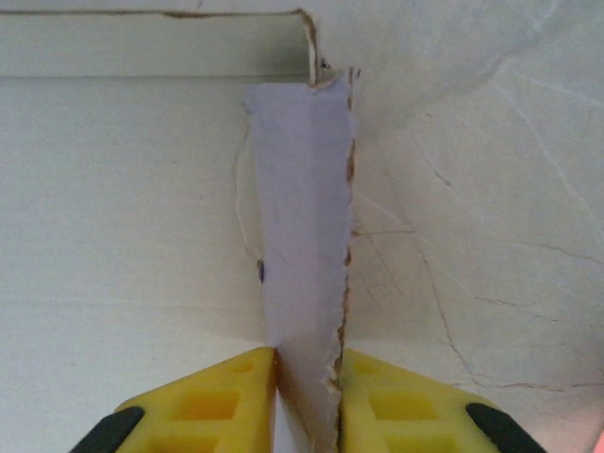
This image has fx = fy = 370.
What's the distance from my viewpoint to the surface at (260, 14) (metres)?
I'd estimate 0.073 m.
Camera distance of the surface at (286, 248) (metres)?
About 0.074 m from the camera.
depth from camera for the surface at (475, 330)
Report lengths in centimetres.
Its depth is about 9.7 cm.
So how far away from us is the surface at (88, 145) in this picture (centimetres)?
Close to 8.7 cm.
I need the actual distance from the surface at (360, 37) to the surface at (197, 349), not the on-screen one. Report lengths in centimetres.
Looks like 9.1 cm.
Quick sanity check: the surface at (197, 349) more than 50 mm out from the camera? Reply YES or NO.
YES
